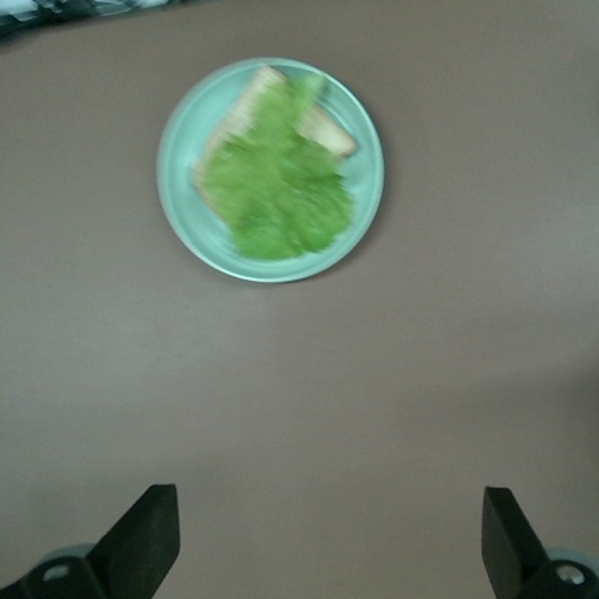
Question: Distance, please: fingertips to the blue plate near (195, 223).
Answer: 36.9 centimeters.

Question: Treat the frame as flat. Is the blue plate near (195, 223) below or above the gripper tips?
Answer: Above.

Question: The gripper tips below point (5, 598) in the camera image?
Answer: No.

